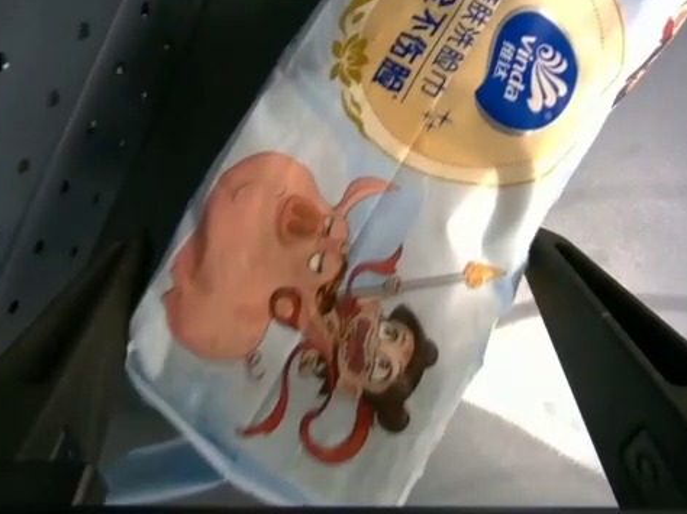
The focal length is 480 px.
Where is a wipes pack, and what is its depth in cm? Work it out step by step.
Position in the image: (329, 291)
Endpoints: (250, 113), (521, 271)
Apparent size = sqrt((521 - 250)**2 + (271 - 113)**2) = 314 px
Physical size ~ 7.3 cm
Distance from the camera = focal length * physical size / apparent size = 480 * 7.3 / 314 = 11.2 cm
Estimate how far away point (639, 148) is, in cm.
20.2
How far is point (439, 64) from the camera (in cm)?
10.6
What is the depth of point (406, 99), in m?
0.11
